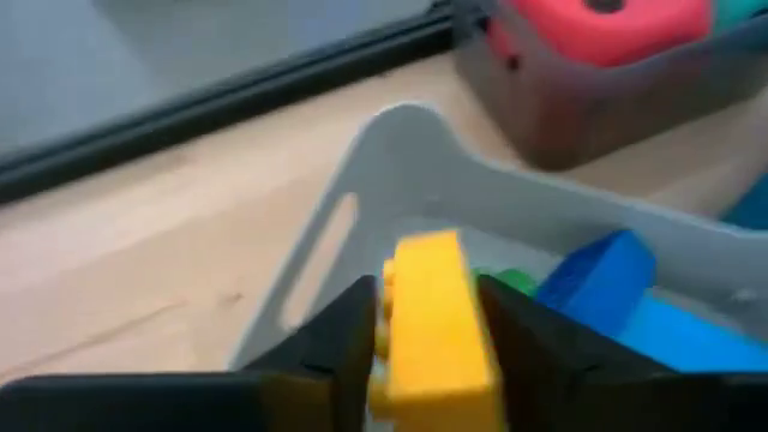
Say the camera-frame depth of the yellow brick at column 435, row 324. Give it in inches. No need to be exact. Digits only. 3
